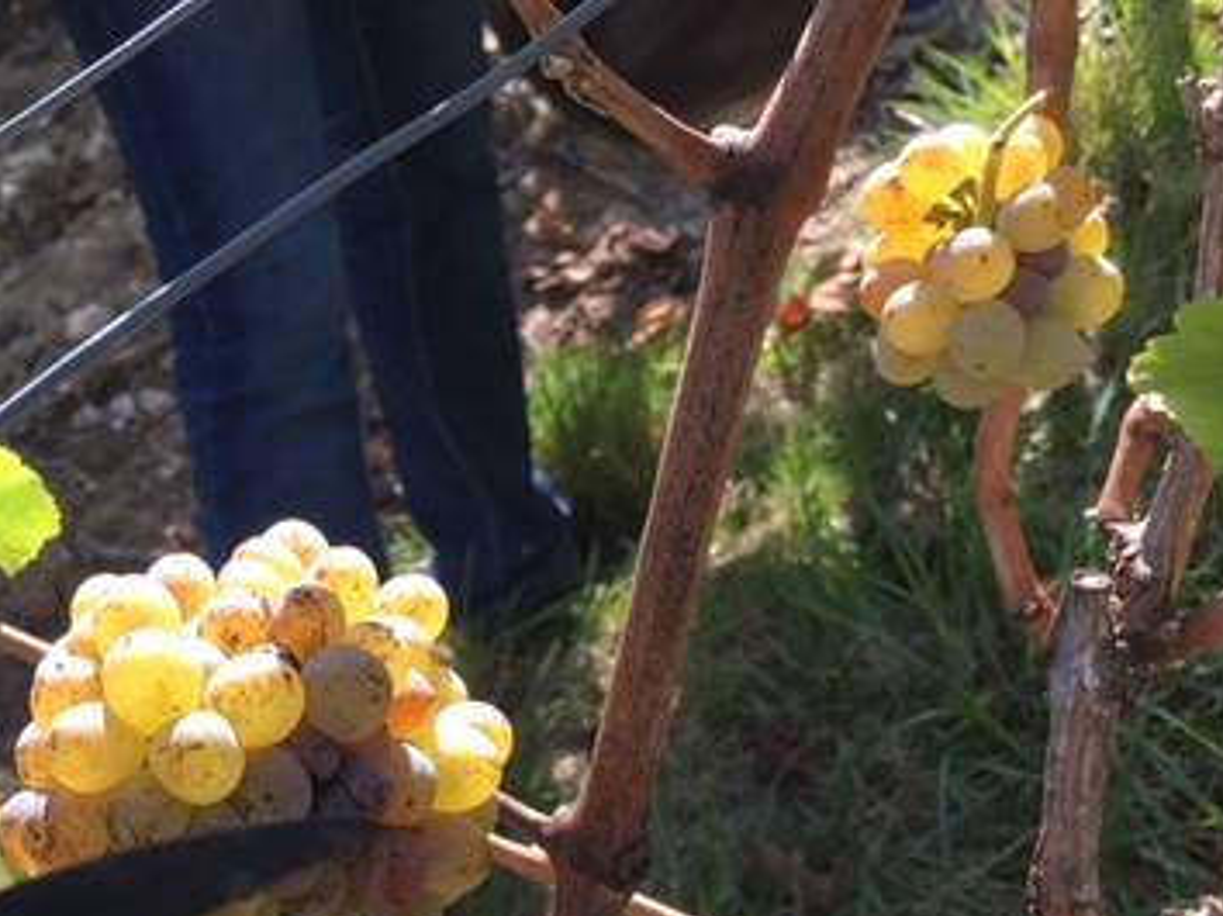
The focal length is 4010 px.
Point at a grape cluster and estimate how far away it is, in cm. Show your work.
Pixel: (264, 731)
Endpoints: (32, 693), (502, 772)
Span in pixels = sqrt((502 - 32)^2 + (772 - 693)^2) = 477 px
Physical span ≈ 8.6 cm
Depth = focal length * physical span / span in pixels = 4010 * 8.6 / 477 = 72.3 cm
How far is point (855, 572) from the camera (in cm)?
137.1
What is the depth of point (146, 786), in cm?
71.9
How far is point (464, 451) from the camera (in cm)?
142.5
